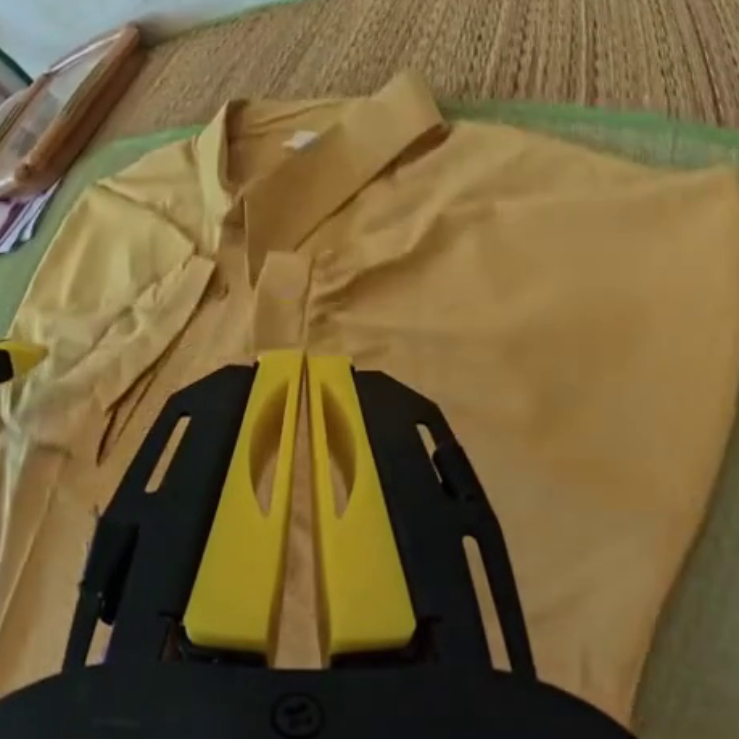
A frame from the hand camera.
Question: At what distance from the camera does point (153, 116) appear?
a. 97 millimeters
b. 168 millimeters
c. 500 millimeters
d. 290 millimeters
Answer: c

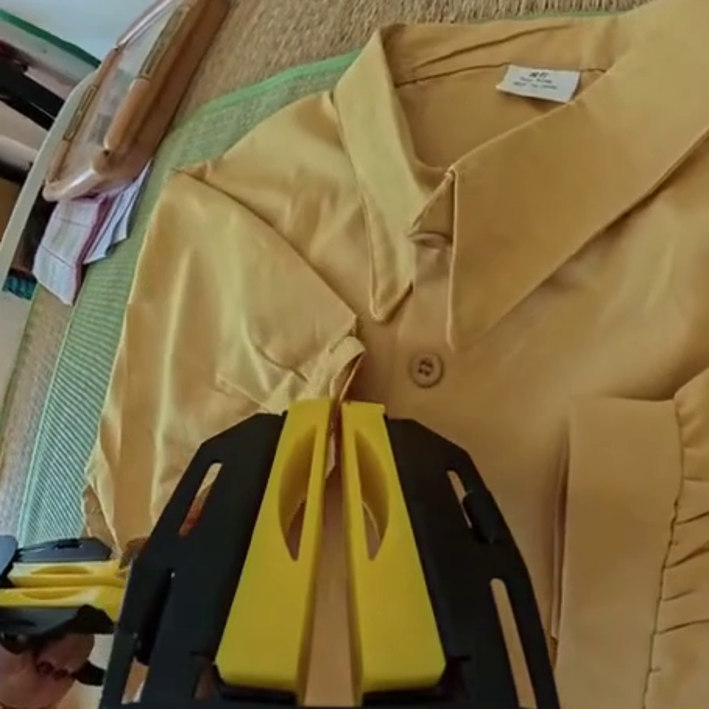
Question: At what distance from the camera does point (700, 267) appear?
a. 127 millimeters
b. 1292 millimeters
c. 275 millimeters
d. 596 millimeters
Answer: a

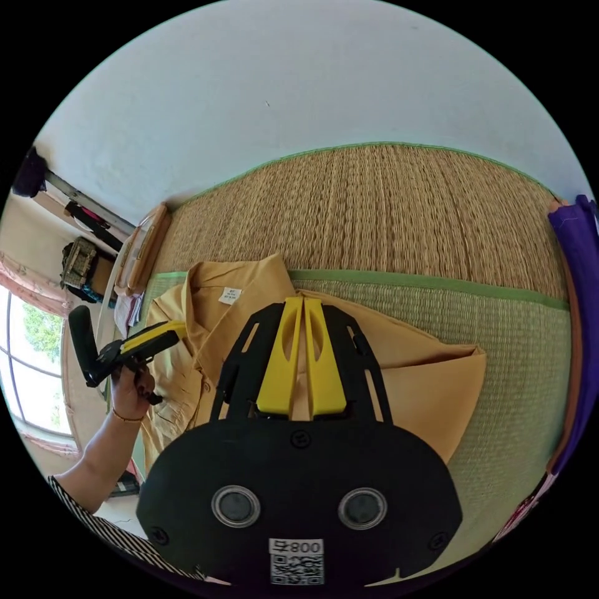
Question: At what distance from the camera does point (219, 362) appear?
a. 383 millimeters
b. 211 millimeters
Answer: b

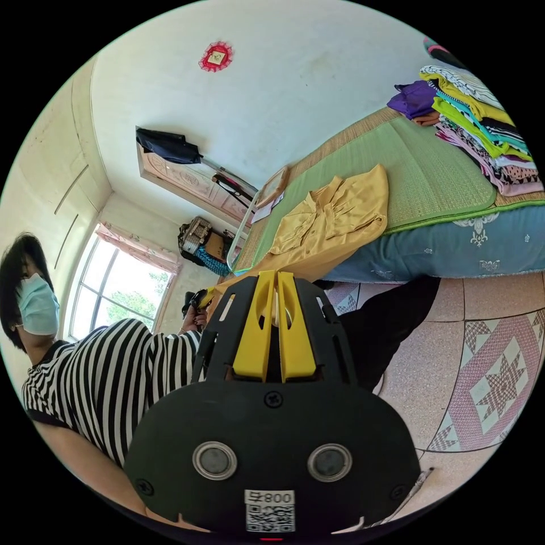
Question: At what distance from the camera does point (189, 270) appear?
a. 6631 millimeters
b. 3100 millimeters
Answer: b

